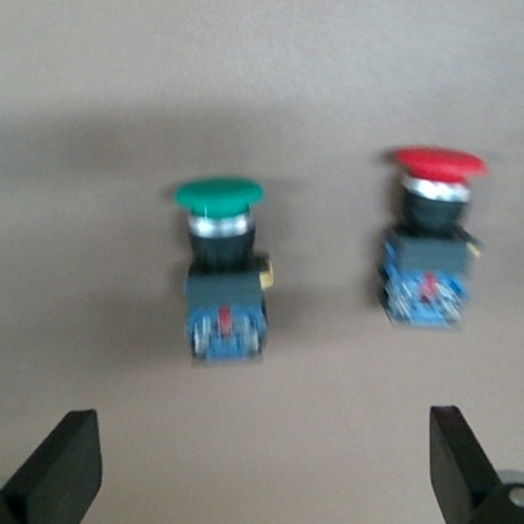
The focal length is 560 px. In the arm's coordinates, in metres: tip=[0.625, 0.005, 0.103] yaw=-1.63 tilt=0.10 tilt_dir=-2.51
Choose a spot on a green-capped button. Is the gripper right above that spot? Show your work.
Green-capped button: at (222, 269)
Spot straight below the gripper: (263, 315)
Error right in the picture ≈ -0.017 m
Error up in the picture ≈ 0.019 m
Picture right, in the arm's axes = (cos(yaw), sin(yaw)) = (cos(-1.63), sin(-1.63)) = (-0.059, -0.998)
Picture up, in the arm's axes = (-sin(yaw), cos(yaw)) = (0.998, -0.059)
Move = error right · picture right + error up · picture up = -0.017 · (-0.059, -0.998) + 0.019 · (0.998, -0.059) = (0.020, 0.016) m
New position = tip + move = (0.625, 0.005) + (0.020, 0.016) = (0.645, 0.021) m
Distance to move = √(0.020² + 0.016²) = 0.026 m
Lined up (within 0.02 m)? 0.026 ≥ 0.02, so no
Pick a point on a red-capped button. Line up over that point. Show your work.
Red-capped button: at (432, 248)
Spot straight below the gripper: (263, 315)
Error right in the picture ≈ 0.074 m
Error up in the picture ≈ 0.028 m
Picture right, in the arm's axes = (cos(yaw), sin(yaw)) = (cos(-1.63), sin(-1.63)) = (-0.059, -0.998)
Picture up, in the arm's axes = (-sin(yaw), cos(yaw)) = (0.998, -0.059)
Move = error right · picture right + error up · picture up = 0.074 · (-0.059, -0.998) + 0.028 · (0.998, -0.059) = (0.024, -0.076) m
New position = tip + move = (0.625, 0.005) + (0.024, -0.076) = (0.649, -0.071) m
Distance to move = √(0.024² + (-0.076)²) = 0.080 m
Lined up before moving (within 0.02 m)? 0.080 ≥ 0.02, so no
